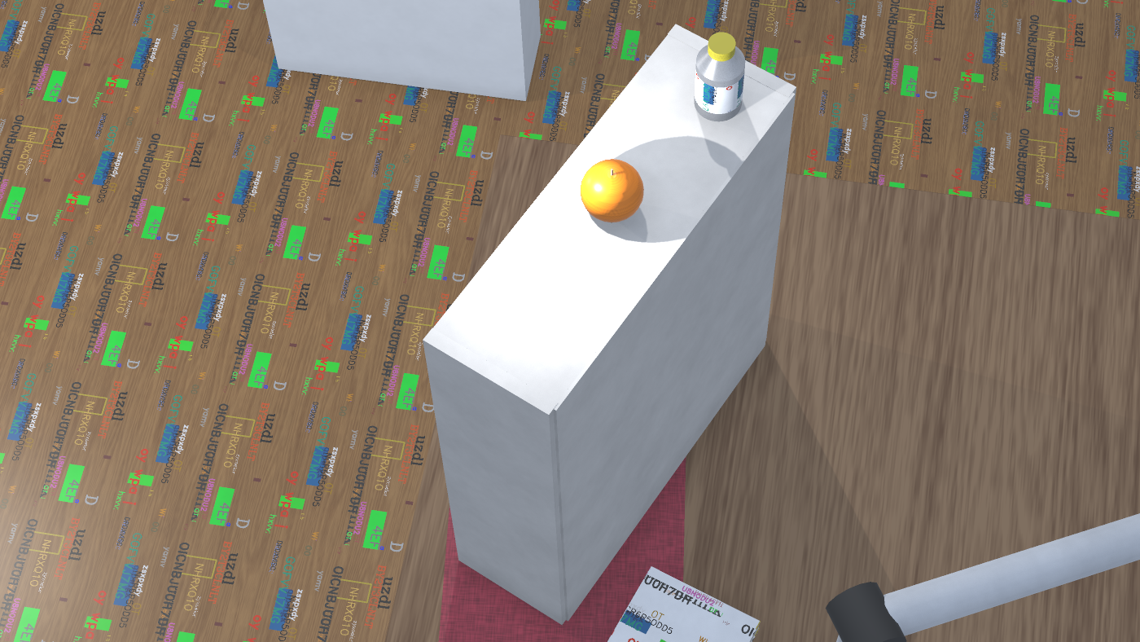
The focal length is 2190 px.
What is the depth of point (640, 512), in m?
2.86
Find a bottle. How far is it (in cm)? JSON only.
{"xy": [719, 78], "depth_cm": 240.0}
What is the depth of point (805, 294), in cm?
304.2
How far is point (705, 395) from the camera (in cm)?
284.5
